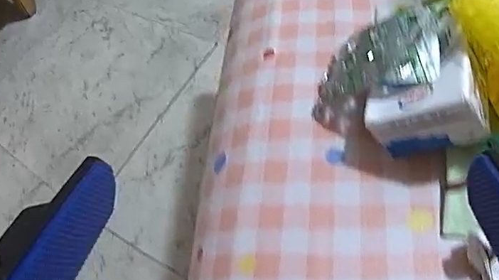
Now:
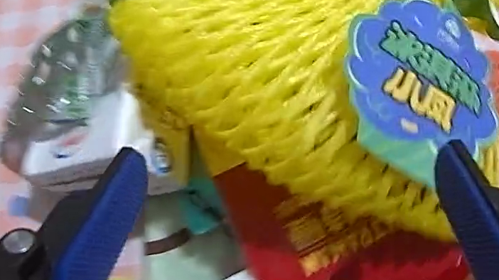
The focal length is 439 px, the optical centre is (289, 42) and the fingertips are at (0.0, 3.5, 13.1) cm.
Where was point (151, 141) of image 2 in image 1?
[478, 95]
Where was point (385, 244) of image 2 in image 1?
out of view
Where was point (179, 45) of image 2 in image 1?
out of view
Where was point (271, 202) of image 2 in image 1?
out of view
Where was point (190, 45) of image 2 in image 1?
out of view
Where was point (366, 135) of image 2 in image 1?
out of view
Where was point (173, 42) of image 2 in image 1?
out of view
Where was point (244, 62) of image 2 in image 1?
out of view
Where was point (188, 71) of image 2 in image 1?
out of view
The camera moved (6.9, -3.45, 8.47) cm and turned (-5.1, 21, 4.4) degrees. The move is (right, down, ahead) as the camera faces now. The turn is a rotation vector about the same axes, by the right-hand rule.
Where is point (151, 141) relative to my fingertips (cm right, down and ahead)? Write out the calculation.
Match in image 1: (478, 95)
Lens distortion: too large to triangulate
Depth ≈ 15.7 cm
Right of the camera ≈ -5.2 cm
Down from the camera ≈ 3.8 cm
From the fingertips = (right, down, depth) - fingertips = (-5.2, 3.8, 15.7) - (0.0, 3.5, 13.1) = (-5.2, 0.3, 2.6) cm
If I closed now, would that point be between the fingertips? no
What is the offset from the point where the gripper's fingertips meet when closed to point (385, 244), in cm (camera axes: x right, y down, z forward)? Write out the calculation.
Match in image 1: out of view, so can't triangulate
Depth ≈ 14.5 cm
Right of the camera ≈ 3.5 cm
Down from the camera ≈ 7.3 cm
From the fingertips = (right, down, depth) - fingertips = (3.5, 7.3, 14.5) - (0.0, 3.5, 13.1) = (3.5, 3.8, 1.4) cm
If I closed now, would that point be between the fingertips? no
